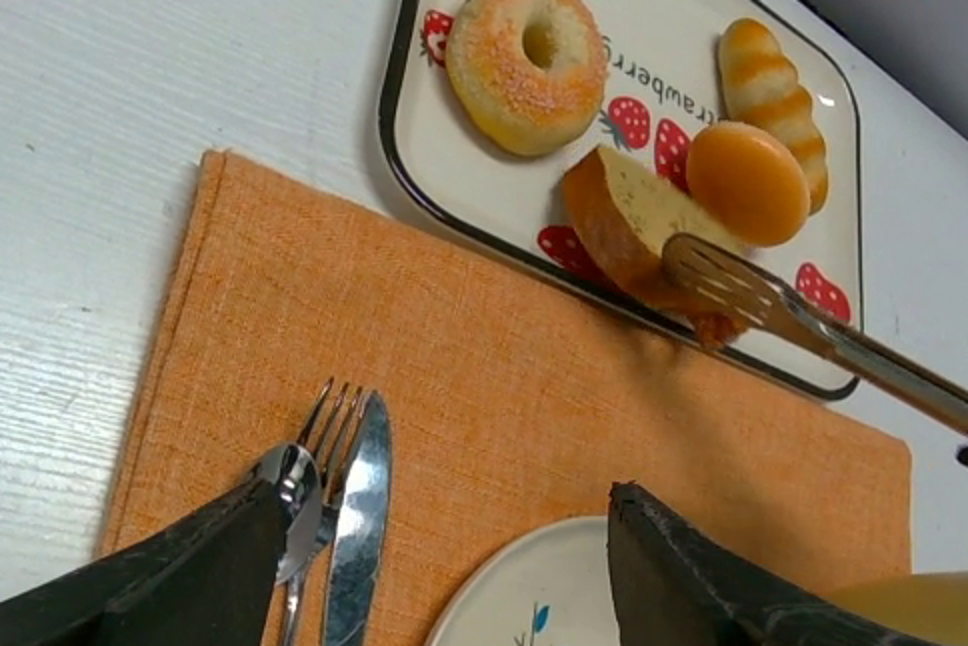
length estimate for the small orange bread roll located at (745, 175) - 8.0 centimetres
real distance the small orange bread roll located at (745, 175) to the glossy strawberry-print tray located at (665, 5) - 13.8 centimetres
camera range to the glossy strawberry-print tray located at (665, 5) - 48.9 centimetres
